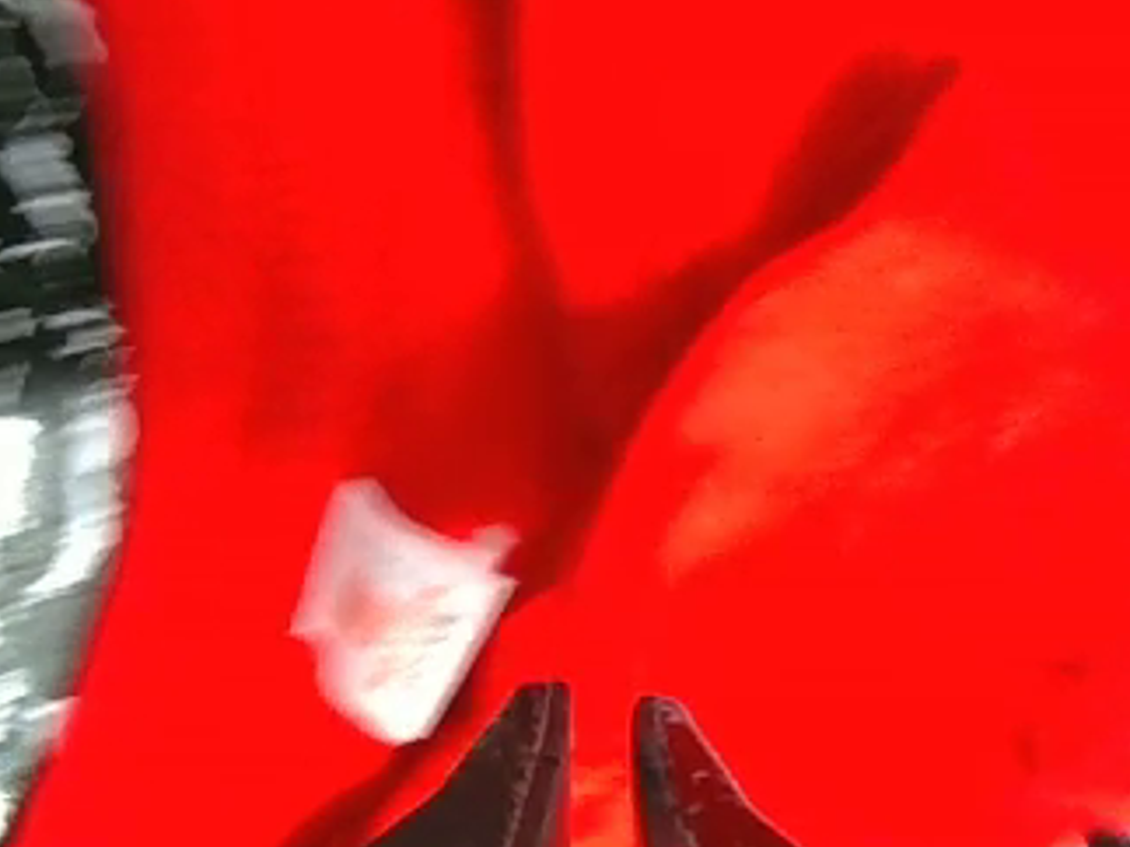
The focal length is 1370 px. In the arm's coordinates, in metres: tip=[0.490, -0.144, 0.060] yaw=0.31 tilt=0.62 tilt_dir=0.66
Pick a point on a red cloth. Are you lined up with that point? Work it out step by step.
Red cloth: pixel (1037, 211)
Going straight down, the gripper lands at: (461, 564)
Error right in the picture ≈ 0.089 m
Error up in the picture ≈ 0.028 m
Picture right, in the arm's axes = (cos(yaw), sin(yaw)) = (cos(0.31), sin(0.31)) = (0.952, 0.305)
Picture up, in the arm's axes = (-sin(yaw), cos(yaw)) = (-0.305, 0.952)
Move = error right × picture right + error up × picture up = 0.089 × (0.952, 0.305) + 0.028 × (-0.305, 0.952) = (0.076, 0.054) m
Target = tip + move = (0.490, -0.144) + (0.076, 0.054) = (0.566, -0.090) m
Distance to move = √(0.076² + 0.054²) = 0.093 m
Lined up (within 0.02 m)? 0.093 ≥ 0.02, so no
